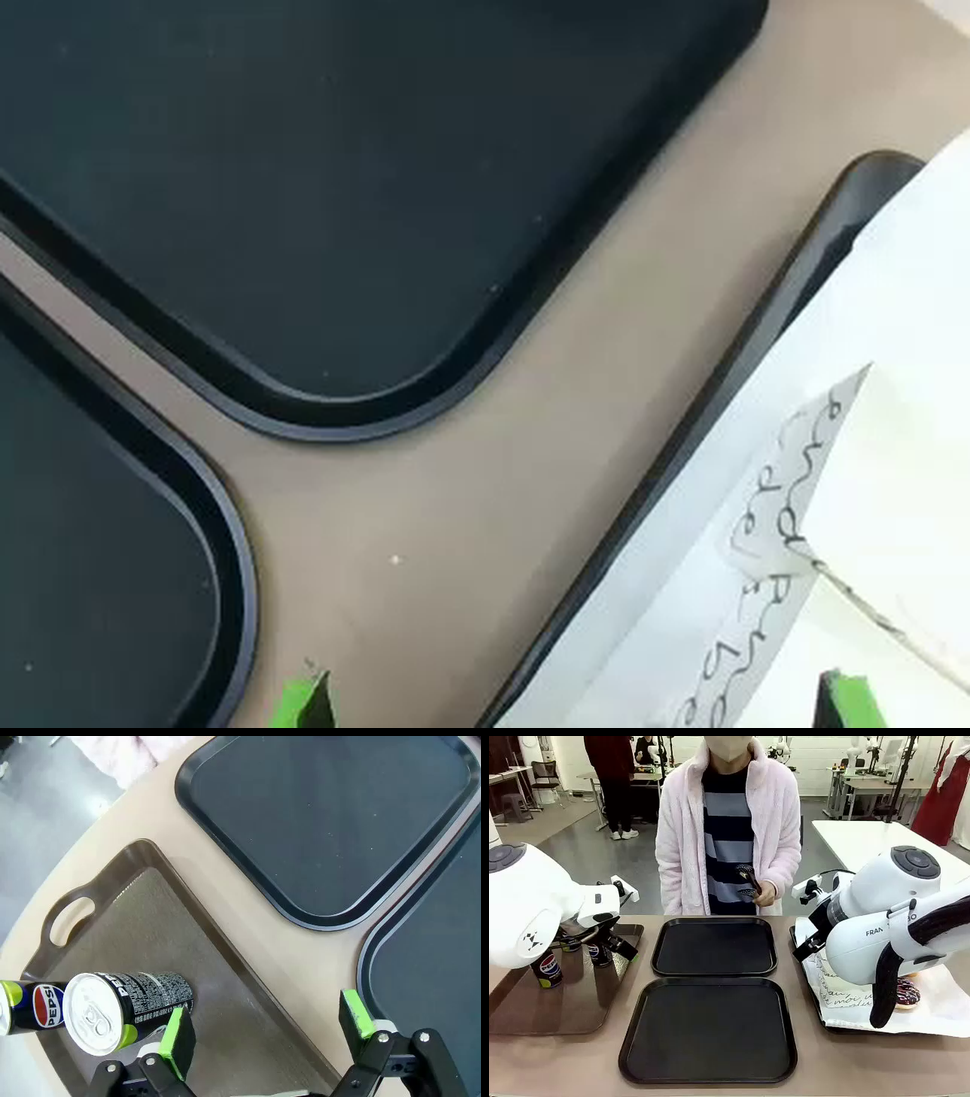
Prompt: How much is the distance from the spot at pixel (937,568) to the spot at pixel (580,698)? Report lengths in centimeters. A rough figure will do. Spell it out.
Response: Ten centimetres.

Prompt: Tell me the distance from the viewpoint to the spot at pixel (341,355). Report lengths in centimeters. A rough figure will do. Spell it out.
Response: Twenty-six centimetres.

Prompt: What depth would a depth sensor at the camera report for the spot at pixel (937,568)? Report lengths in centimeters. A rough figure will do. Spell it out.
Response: Twenty centimetres.

